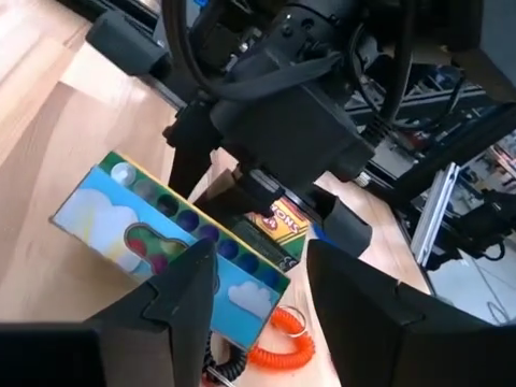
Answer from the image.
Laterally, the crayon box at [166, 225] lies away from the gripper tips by 3.2 cm to the left.
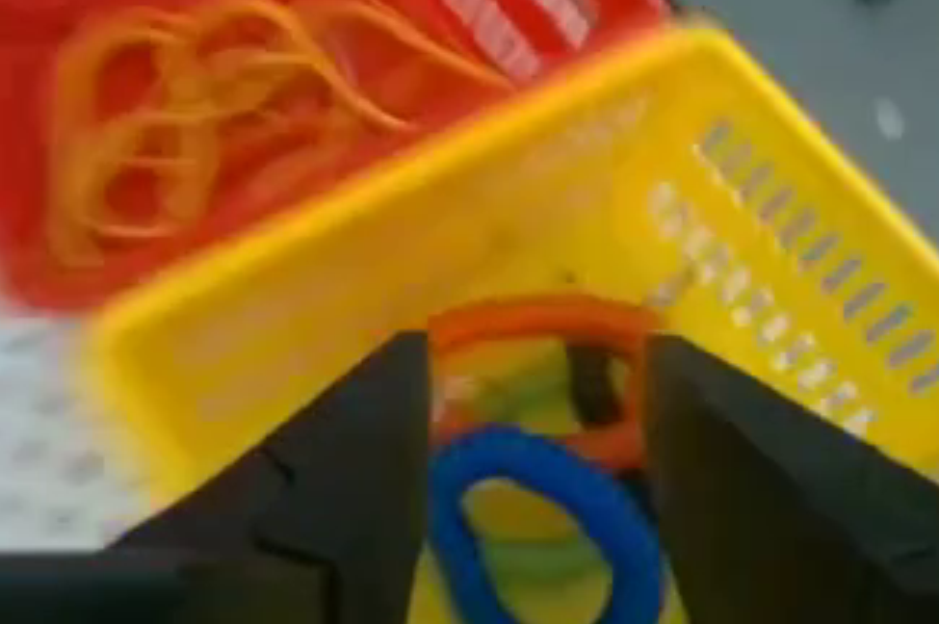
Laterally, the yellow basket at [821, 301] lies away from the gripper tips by 7.2 cm to the right.
